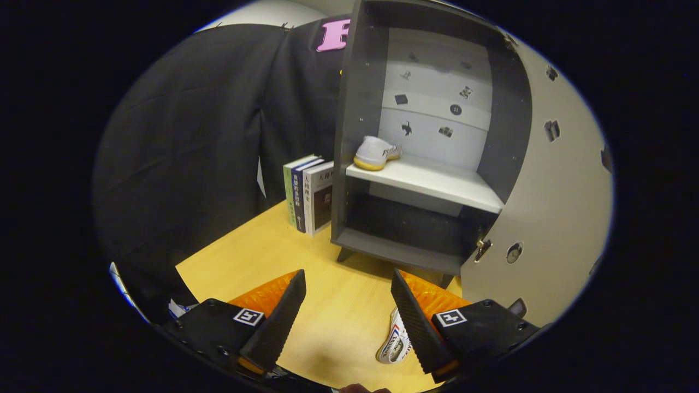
Operator: Given 22 centimeters, is the spot at pixel (x=476, y=201) nearer the camera than that? Reply YES or NO.
Robot: NO
Operator: Along the viewing direction, how far away is the spot at pixel (x=352, y=99)?
Robot: roughly 27.2 centimeters
Operator: how far away is the spot at pixel (x=205, y=175) from the camera in this shot
Robot: roughly 55.2 centimeters
Operator: From the camera, how far is the spot at pixel (x=284, y=216)?
Robot: roughly 69.7 centimeters
Operator: Can you tell me which is farther away, the spot at pixel (x=272, y=247) or the spot at pixel (x=329, y=307)?
Robot: the spot at pixel (x=272, y=247)
Operator: Can you tell how far the spot at pixel (x=348, y=245) is from the camera?
Robot: roughly 42.5 centimeters
Operator: Distance between the spot at pixel (x=476, y=201) and the spot at pixel (x=284, y=216) please
Robot: roughly 66.8 centimeters
Operator: How far off is the spot at pixel (x=272, y=247) from the spot at pixel (x=205, y=175)?
Robot: roughly 46.7 centimeters
